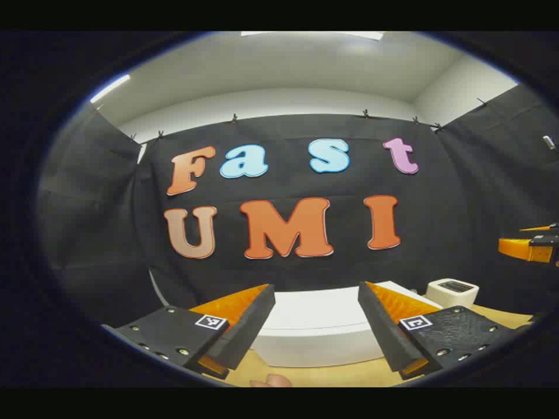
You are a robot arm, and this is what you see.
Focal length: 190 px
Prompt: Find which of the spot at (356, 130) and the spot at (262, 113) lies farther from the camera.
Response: the spot at (262, 113)

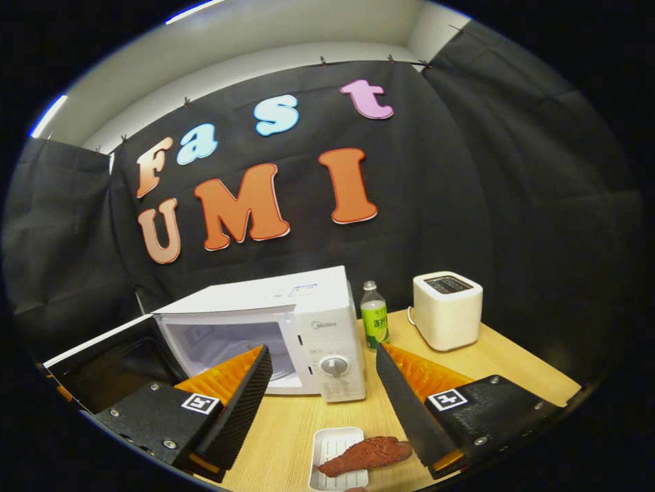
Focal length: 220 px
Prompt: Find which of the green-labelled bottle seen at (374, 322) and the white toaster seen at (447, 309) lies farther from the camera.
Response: the green-labelled bottle

